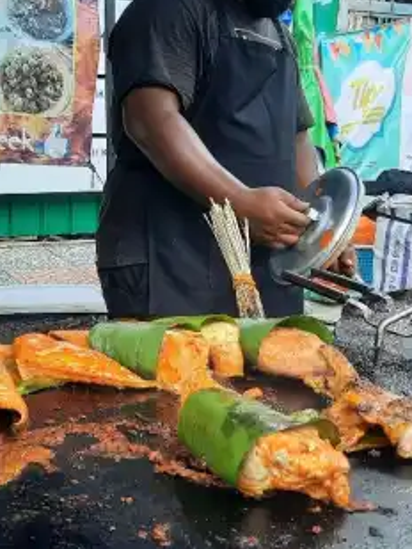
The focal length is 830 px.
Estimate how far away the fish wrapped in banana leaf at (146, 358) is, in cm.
177.1
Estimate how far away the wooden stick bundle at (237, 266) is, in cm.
242.8
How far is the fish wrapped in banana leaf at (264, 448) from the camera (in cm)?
127.9
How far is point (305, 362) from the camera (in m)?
1.885
